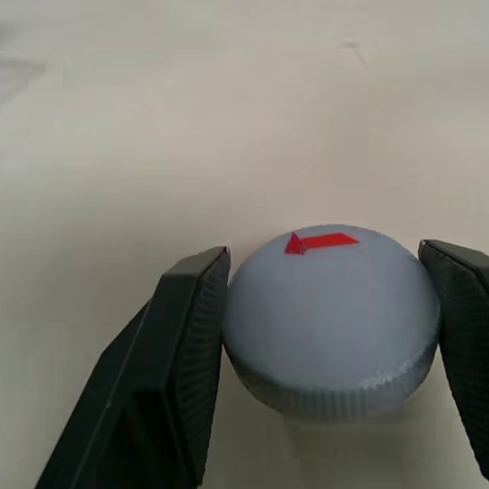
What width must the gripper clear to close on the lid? Looks like 43 millimeters.
